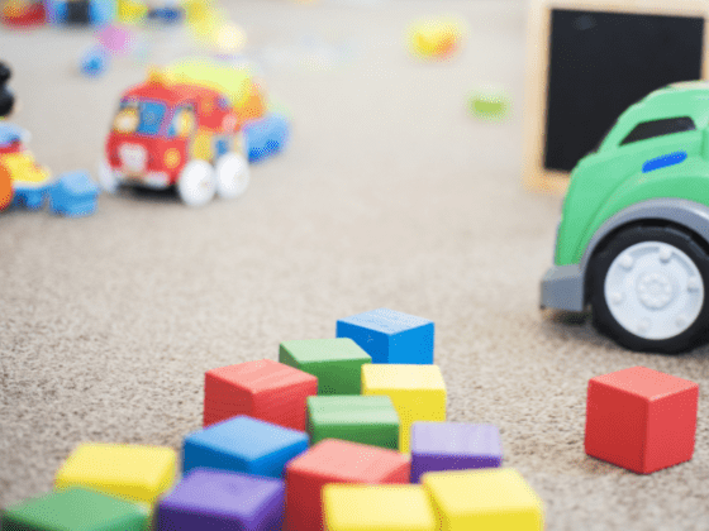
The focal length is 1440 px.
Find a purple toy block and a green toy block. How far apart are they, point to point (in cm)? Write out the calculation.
Purple toy block: pixel (453, 446), depth ≈ 47.8 cm
Green toy block: pixel (353, 420), depth ≈ 48.6 cm
Gap across the image ≈ 3.4 cm
Depth gap = 48.6 − 47.8 = 0.8 cm
Total distance = √(gap across the image² + depth gap²) = √(3.4² + 0.8²) = 3.5 cm
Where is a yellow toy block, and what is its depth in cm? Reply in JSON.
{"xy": [120, 470], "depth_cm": 45.8}
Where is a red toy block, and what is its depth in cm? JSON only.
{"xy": [641, 419], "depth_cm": 49.9}
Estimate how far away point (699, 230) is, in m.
0.589
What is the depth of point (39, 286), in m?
0.686
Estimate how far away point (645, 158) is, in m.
0.608
